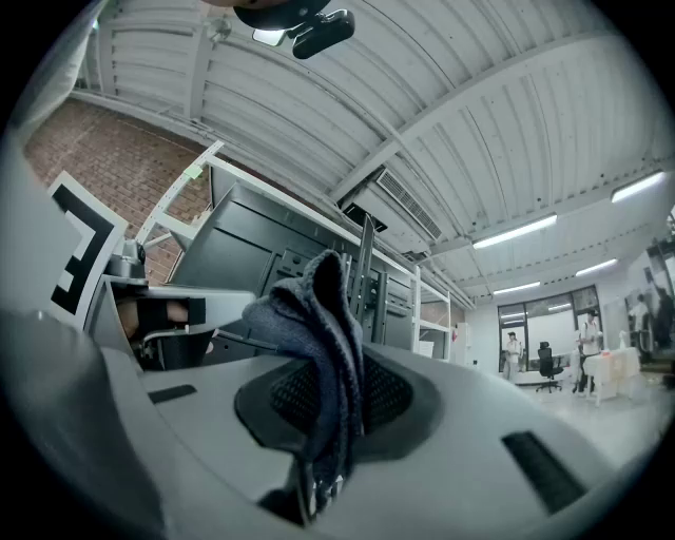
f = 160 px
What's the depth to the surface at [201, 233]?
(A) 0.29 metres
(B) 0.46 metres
(B) 0.46 metres
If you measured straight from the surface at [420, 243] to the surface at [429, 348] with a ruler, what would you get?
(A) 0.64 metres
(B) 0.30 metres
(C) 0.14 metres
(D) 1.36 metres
(D) 1.36 metres
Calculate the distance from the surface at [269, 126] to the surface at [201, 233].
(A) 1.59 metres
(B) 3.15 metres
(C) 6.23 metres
(A) 1.59 metres
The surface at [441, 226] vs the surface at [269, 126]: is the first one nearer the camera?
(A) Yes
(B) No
(B) No
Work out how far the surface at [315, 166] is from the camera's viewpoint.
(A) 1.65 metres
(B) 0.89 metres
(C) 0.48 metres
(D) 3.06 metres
(A) 1.65 metres
